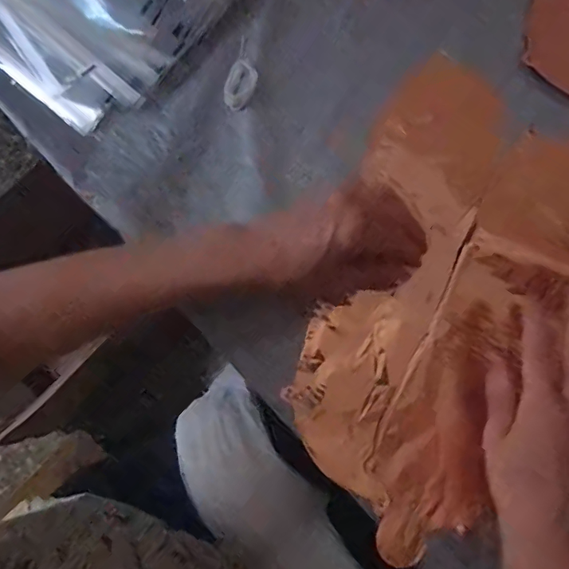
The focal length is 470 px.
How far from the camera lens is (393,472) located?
389 millimetres

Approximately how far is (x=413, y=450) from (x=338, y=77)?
36.3 cm

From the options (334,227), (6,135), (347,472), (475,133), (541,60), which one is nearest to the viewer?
(334,227)

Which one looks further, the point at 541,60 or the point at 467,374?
the point at 541,60

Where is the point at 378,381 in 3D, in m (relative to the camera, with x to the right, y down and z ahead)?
(0.080, 0.082, 0.402)

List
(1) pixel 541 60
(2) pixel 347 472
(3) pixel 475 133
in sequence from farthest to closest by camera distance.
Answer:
(1) pixel 541 60
(3) pixel 475 133
(2) pixel 347 472

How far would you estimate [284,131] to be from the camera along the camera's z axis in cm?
44.8

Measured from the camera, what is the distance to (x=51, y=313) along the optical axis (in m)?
0.326

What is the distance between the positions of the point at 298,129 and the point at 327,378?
23.8 cm

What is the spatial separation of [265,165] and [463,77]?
0.724 ft

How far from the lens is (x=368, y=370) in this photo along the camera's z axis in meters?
0.404

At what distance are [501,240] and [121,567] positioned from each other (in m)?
0.382

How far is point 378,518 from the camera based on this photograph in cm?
38.2

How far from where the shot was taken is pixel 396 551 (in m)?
0.379

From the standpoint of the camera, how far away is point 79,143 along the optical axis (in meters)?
0.446

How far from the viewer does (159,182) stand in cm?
42.6

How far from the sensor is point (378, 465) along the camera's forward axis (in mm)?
388

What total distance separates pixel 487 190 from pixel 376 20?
21.4cm

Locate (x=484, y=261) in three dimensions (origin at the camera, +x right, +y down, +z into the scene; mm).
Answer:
(177, -20, 410)

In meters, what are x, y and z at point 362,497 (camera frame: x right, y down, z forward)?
(0.063, 0.171, 0.382)

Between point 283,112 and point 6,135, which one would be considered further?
point 6,135

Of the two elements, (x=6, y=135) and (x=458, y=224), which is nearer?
(x=458, y=224)

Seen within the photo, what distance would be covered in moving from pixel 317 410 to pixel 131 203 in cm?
24.3
